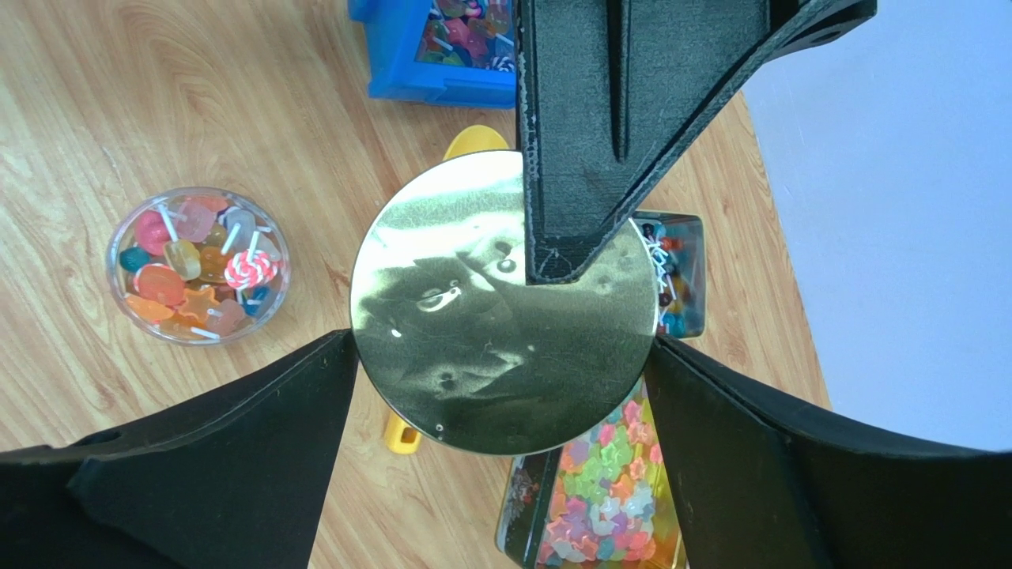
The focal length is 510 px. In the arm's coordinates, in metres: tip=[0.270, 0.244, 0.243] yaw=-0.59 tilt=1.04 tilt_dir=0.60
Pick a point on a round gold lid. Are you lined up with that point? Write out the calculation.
Round gold lid: at (474, 343)
Going straight down, the gripper lands at: (497, 341)
Gap right in the picture ≈ -0.014 m
Gap up in the picture ≈ 0.001 m
Picture right, in the arm's axes = (cos(yaw), sin(yaw)) = (cos(-0.59), sin(-0.59)) = (0.831, -0.556)
Picture up, in the arm's axes = (-sin(yaw), cos(yaw)) = (0.556, 0.831)
Move = gap right × picture right + gap up × picture up = -0.014 × (0.831, -0.556) + 0.001 × (0.556, 0.831) = (-0.011, 0.009) m
New position = tip + move = (0.270, 0.244) + (-0.011, 0.009) = (0.259, 0.253) m
Length of the move = √((-0.011)² + 0.009²) = 0.014 m
Lined up (within 0.02 m)? 0.014 < 0.02, so yes
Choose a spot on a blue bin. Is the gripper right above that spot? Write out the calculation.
Blue bin: at (405, 78)
Going straight down, the gripper lands at: (497, 341)
Gap right in the picture ≈ 0.031 m (measured parallel to the ground, though from here the point appears left of the landing spot)
Gap up in the picture ≈ 0.148 m
Picture right, in the arm's axes = (cos(yaw), sin(yaw)) = (cos(-0.59), sin(-0.59)) = (0.831, -0.556)
Picture up, in the arm's axes = (-sin(yaw), cos(yaw)) = (0.556, 0.831)
Move = gap right × picture right + gap up × picture up = 0.031 × (0.831, -0.556) + 0.148 × (0.556, 0.831) = (0.108, 0.106) m
New position = tip + move = (0.270, 0.244) + (0.108, 0.106) = (0.378, 0.350) m
Length of the move = √(0.108² + 0.106²) = 0.151 m
Lined up (within 0.02 m)? 0.151 ≥ 0.02, so no
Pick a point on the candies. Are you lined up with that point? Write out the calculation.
Candies: at (196, 264)
Going straight down, the gripper lands at: (497, 341)
Gap right in the picture ≈ -0.075 m
Gap up in the picture ≈ 0.034 m
Picture right, in the arm's axes = (cos(yaw), sin(yaw)) = (cos(-0.59), sin(-0.59)) = (0.831, -0.556)
Picture up, in the arm's axes = (-sin(yaw), cos(yaw)) = (0.556, 0.831)
Move = gap right × picture right + gap up × picture up = -0.075 × (0.831, -0.556) + 0.034 × (0.556, 0.831) = (-0.043, 0.070) m
New position = tip + move = (0.270, 0.244) + (-0.043, 0.070) = (0.227, 0.314) m
Length of the move = √((-0.043)² + 0.070²) = 0.082 m
Lined up (within 0.02 m)? 0.082 ≥ 0.02, so no
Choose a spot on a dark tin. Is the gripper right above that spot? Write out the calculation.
Dark tin: at (697, 279)
Going straight down, the gripper lands at: (497, 341)
Gap right in the picture ≈ 0.343 m
Gap up in the picture ≈ 0.036 m
Picture right, in the arm's axes = (cos(yaw), sin(yaw)) = (cos(-0.59), sin(-0.59)) = (0.831, -0.556)
Picture up, in the arm's axes = (-sin(yaw), cos(yaw)) = (0.556, 0.831)
Move = gap right × picture right + gap up × picture up = 0.343 × (0.831, -0.556) + 0.036 × (0.556, 0.831) = (0.305, -0.161) m
New position = tip + move = (0.270, 0.244) + (0.305, -0.161) = (0.575, 0.083) m
Length of the move = √(0.305² + (-0.161)²) = 0.345 m
Lined up (within 0.02 m)? 0.345 ≥ 0.02, so no
